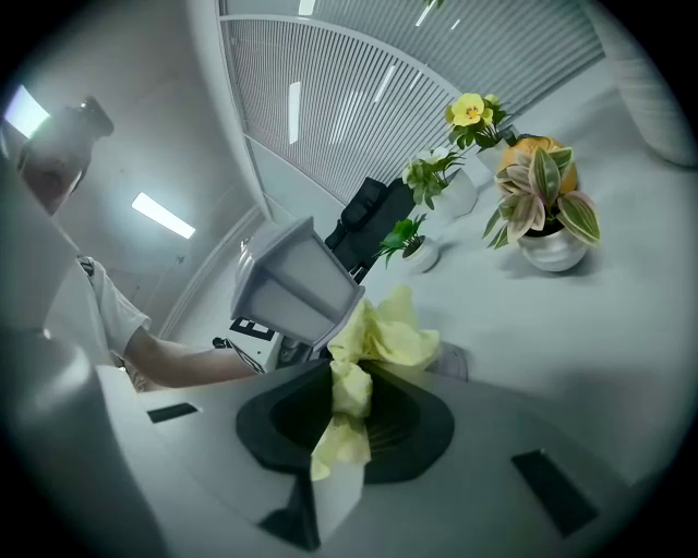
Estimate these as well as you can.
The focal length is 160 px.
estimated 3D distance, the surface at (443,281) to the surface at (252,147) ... 2.24 m
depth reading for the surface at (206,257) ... 2.71 m
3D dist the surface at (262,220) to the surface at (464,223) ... 3.86 m
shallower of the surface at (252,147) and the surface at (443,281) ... the surface at (443,281)
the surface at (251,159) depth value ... 1.58 m
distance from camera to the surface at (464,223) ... 0.25 m
